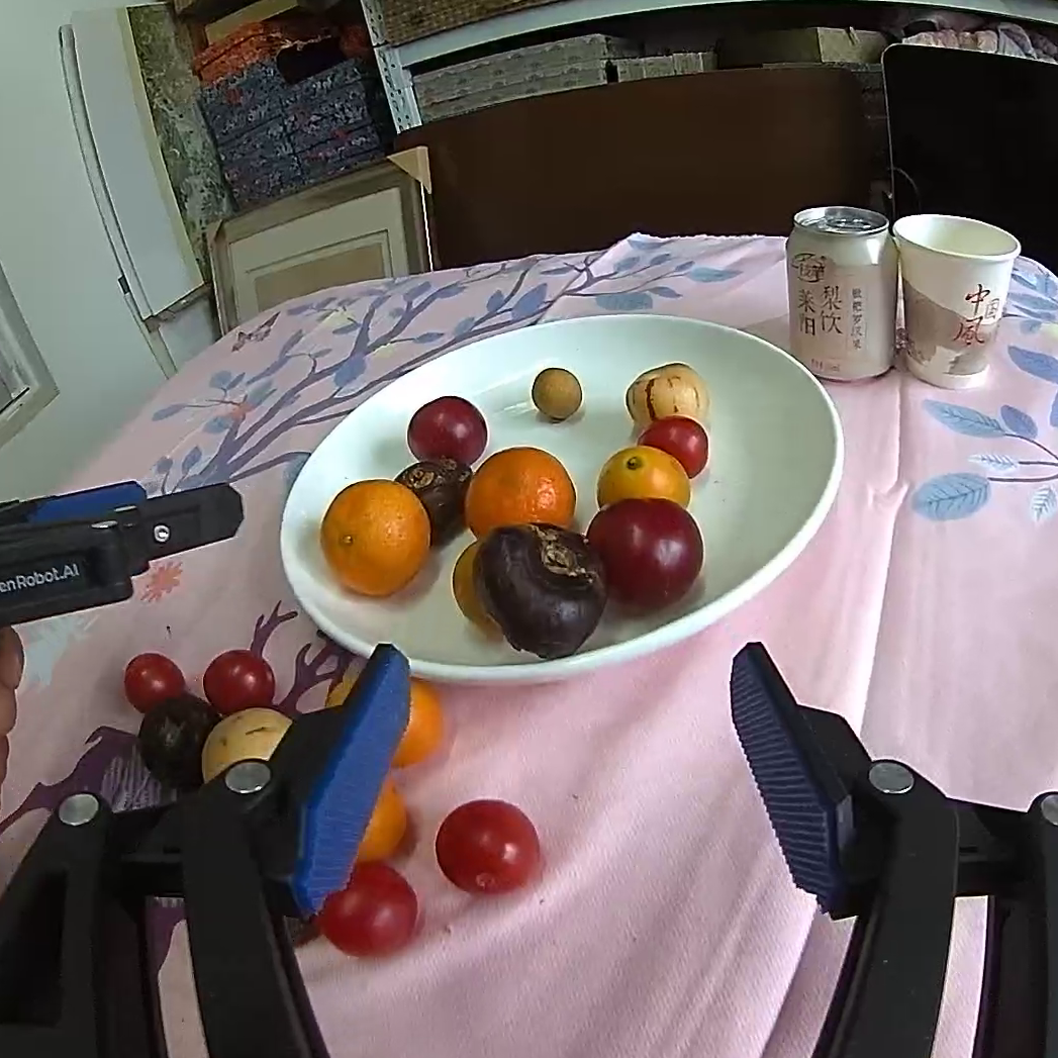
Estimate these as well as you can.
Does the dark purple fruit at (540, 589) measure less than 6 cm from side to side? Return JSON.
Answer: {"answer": true}
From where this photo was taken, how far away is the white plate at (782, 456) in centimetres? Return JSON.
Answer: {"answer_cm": 26.0}
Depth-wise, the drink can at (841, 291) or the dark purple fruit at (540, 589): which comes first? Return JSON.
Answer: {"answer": "dark purple fruit"}
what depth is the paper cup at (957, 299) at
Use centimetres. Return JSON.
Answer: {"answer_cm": 26.0}
